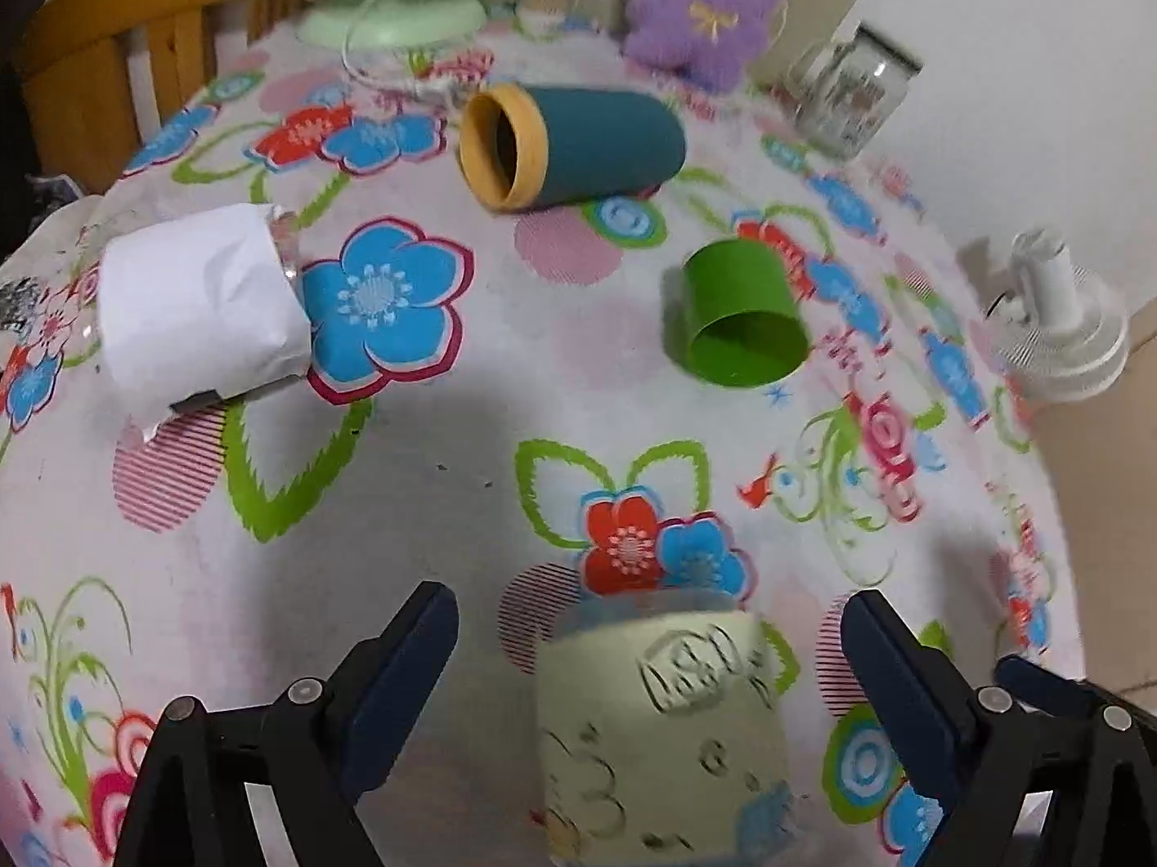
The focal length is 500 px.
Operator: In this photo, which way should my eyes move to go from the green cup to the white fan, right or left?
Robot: Right.
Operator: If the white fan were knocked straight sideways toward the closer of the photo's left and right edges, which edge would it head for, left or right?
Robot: Right.
